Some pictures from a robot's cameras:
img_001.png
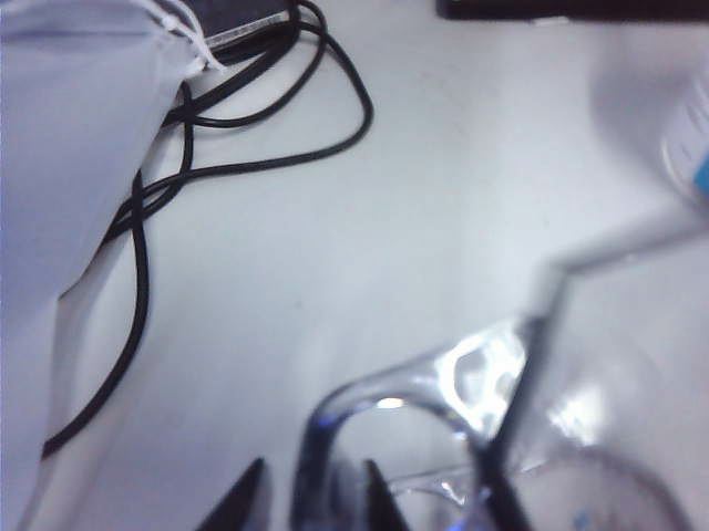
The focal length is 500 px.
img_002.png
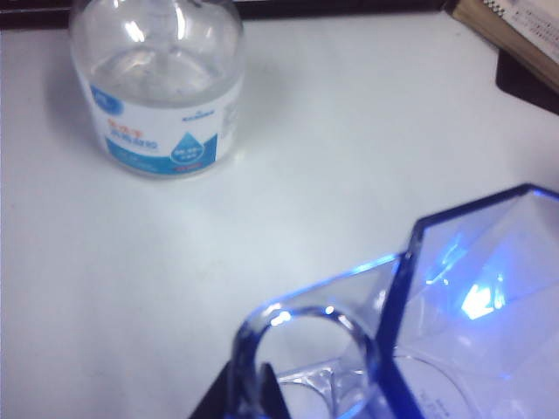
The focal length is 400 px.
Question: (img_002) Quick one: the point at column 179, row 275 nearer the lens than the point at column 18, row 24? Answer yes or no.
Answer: Yes.

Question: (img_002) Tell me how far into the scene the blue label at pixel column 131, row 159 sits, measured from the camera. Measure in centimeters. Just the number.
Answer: 22.5

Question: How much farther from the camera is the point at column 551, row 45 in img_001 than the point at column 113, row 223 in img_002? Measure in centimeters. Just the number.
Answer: 4.8

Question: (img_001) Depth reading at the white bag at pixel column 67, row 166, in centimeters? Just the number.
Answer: 20.0

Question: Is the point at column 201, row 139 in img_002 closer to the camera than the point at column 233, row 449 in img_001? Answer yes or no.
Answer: No.

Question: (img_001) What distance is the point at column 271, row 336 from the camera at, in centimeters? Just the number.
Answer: 18.9

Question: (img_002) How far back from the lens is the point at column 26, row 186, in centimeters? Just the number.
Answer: 22.3

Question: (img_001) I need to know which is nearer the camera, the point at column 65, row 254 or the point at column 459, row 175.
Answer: point at column 65, row 254

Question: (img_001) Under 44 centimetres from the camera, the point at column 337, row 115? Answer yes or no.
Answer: Yes.

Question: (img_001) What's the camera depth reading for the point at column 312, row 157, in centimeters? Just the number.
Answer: 23.9

